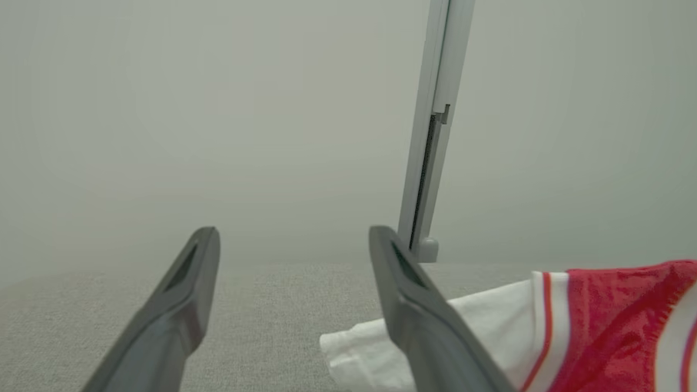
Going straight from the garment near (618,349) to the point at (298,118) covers 54.7 cm.
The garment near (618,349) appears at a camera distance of 21.3 cm.
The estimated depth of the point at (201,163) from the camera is 66.0 cm.
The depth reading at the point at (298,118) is 65.8 cm.
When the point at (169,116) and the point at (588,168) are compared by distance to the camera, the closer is the point at (169,116).
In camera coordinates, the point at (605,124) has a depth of 73.9 cm.
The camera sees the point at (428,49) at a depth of 65.1 cm.
